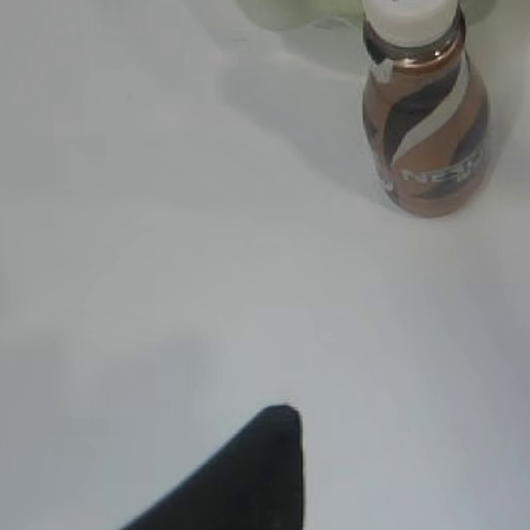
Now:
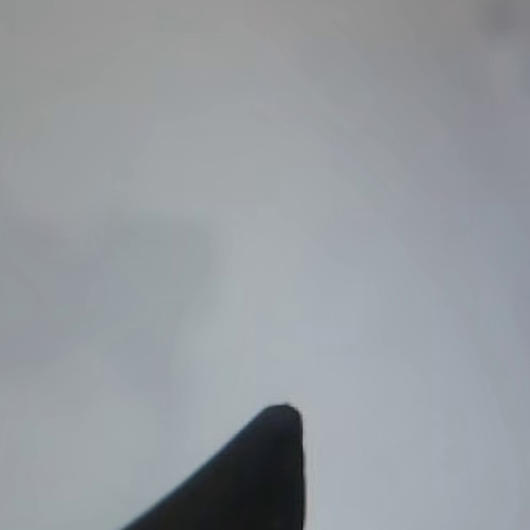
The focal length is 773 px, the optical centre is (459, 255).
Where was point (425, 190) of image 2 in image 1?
[447, 437]
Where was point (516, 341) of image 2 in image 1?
out of view
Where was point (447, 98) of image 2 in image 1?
[468, 350]
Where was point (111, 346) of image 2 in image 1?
out of view
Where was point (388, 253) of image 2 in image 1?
[412, 499]
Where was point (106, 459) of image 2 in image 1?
out of view
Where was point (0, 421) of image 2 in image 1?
out of view
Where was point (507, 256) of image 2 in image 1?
[526, 503]
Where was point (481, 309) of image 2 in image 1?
out of view
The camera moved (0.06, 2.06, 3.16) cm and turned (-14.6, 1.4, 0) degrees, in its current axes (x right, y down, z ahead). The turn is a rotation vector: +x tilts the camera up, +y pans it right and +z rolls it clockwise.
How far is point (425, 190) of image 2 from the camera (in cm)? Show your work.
Same point in image 1: (447, 437)
Lens distortion: small
Corrected for the turn = (447, 437) rotated by (14.6, -1.4, 0) degrees = (429, 237)
Disparity in y = 237 − 190 = 47 px
Pixels from centre = 237 − 255 = -18 px
Depth = (focal length × move down − pixels from centre × move ahead) ÷ disparity = (773 × 2.06 − (-18) × 3.16) ÷ 47 = (1592.38 − (-56.88)) ÷ 47 = 1649.26 ÷ 47 = 35.1 cm
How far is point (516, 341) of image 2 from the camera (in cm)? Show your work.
Same point in image 1: out of view, so can't triangulate
Depth by eye ≈ 35.0 cm
